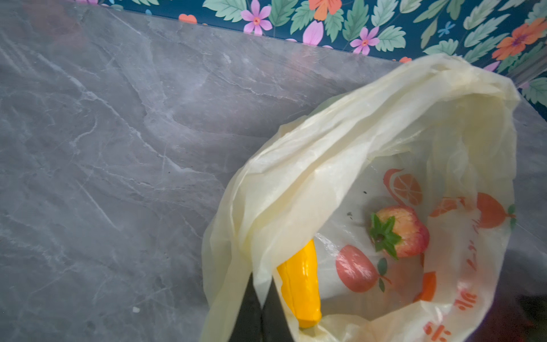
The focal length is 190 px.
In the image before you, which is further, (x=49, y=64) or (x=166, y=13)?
(x=166, y=13)

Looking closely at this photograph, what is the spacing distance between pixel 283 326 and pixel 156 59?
0.34m

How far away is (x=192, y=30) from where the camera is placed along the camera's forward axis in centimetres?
33.3

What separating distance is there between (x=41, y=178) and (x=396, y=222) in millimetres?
364

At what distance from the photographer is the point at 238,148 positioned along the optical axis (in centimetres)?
24.1

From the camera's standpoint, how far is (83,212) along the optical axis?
0.18m

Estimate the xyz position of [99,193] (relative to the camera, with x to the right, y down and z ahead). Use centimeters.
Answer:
(-16.0, 1.9, 18.7)

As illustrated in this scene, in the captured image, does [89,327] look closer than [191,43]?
Yes

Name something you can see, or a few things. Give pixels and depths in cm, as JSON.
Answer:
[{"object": "worktop", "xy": [118, 148], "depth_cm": 21.1}, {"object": "plastic bag", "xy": [325, 141], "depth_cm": 10.8}]

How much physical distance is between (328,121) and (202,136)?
16.9cm

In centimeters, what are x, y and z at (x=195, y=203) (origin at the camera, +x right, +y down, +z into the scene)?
(-7.1, 3.1, 20.1)

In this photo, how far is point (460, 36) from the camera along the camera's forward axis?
0.43 m

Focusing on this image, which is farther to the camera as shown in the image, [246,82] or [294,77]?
[294,77]

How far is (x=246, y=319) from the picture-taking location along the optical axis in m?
0.07

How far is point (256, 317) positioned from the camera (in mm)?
67

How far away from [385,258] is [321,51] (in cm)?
36.6

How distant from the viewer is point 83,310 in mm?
148

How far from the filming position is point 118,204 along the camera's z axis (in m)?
0.19
